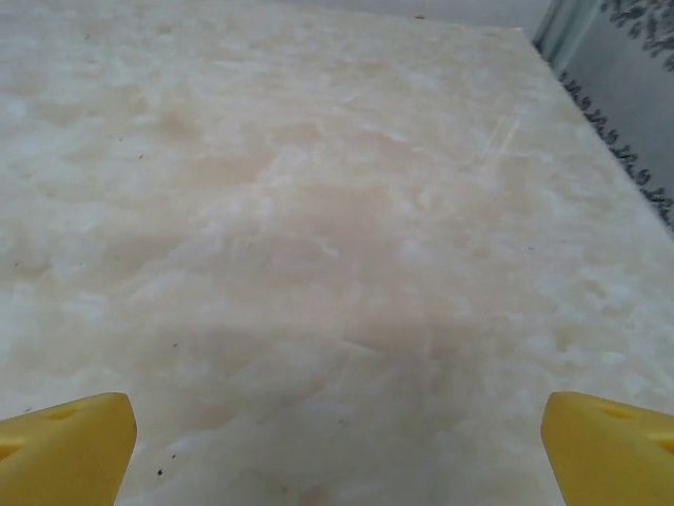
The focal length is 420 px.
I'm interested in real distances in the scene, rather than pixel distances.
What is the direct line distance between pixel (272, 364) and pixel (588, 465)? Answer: 13.4 centimeters
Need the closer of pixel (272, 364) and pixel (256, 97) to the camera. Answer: Pixel (272, 364)
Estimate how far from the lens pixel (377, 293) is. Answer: 21.9 centimeters
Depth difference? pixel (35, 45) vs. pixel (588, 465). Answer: 23.8 centimeters
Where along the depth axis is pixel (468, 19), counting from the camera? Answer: 46.9 centimeters
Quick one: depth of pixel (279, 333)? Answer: 19.7 centimeters
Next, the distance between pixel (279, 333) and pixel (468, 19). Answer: 44.7 centimeters
